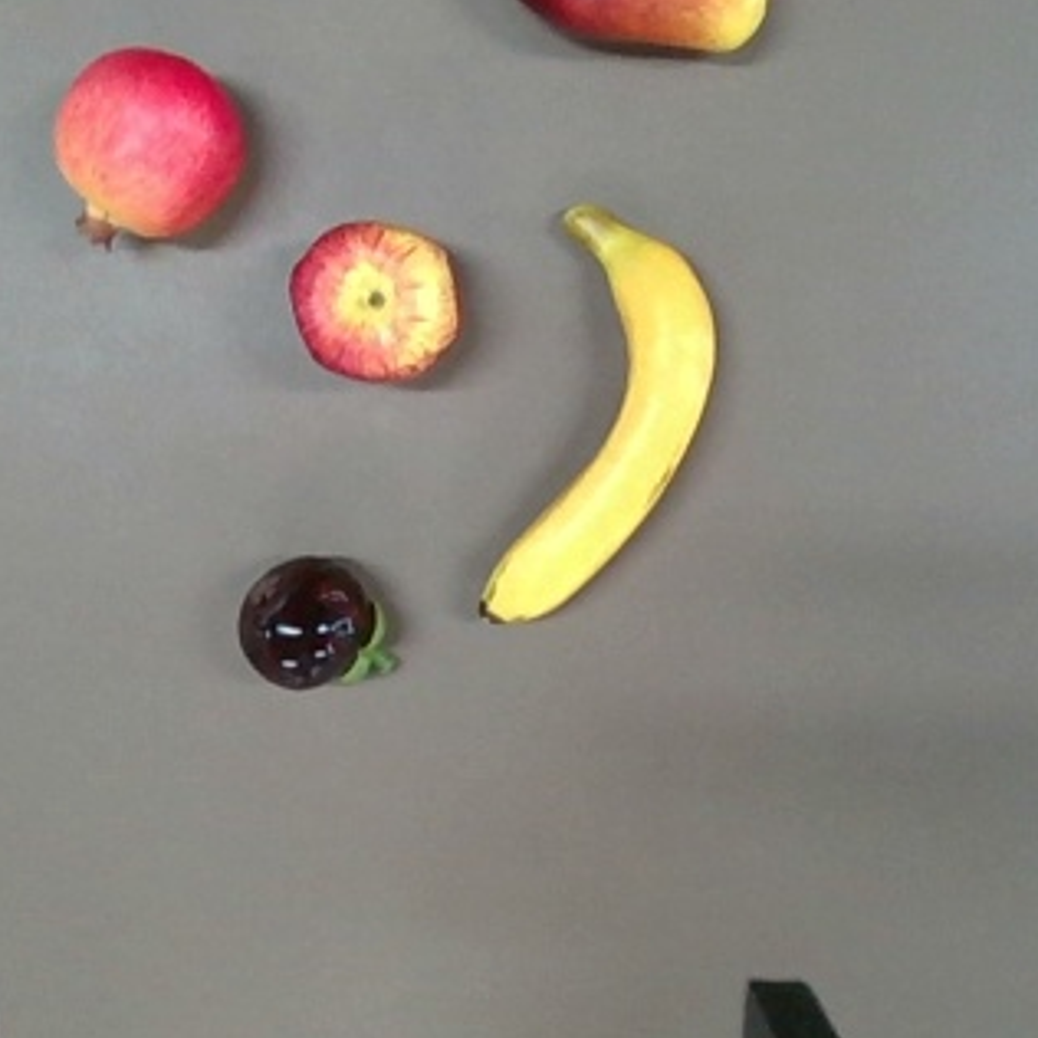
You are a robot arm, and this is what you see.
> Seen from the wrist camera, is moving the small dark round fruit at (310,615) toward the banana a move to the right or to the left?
Right.
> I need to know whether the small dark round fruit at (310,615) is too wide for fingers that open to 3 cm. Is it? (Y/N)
Y.
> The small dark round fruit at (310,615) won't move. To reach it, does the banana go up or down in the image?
Down.
